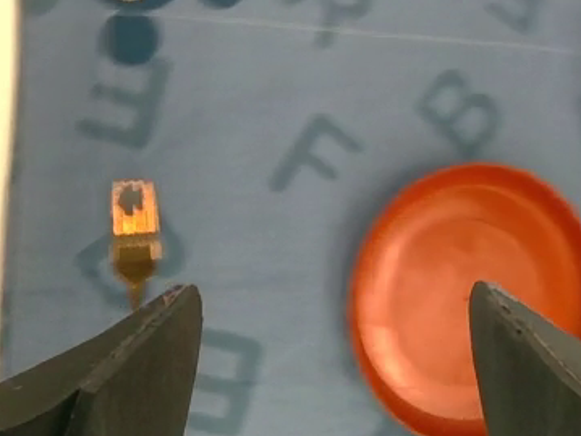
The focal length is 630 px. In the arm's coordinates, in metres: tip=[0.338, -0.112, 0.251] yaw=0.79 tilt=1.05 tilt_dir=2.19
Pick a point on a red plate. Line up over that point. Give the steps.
Red plate: at (470, 224)
Going straight down, the gripper lands at: (226, 312)
Gap right in the image ≈ 0.154 m
Gap up in the image ≈ 0.055 m
Image right, in the arm's axes = (cos(yaw), sin(yaw)) = (cos(0.79), sin(0.79)) = (0.704, 0.710)
Image up, in the arm's axes = (-sin(yaw), cos(yaw)) = (-0.710, 0.704)
Move = gap right · image right + gap up · image up = 0.154 · (0.704, 0.710) + 0.055 · (-0.710, 0.704) = (0.069, 0.148) m
Goal = tip + move = (0.338, -0.112) + (0.069, 0.148) = (0.407, 0.036) m
Length of the move = √(0.069² + 0.148²) = 0.163 m
Lined up to begin with (within 0.02 m)? 0.163 ≥ 0.02, so no
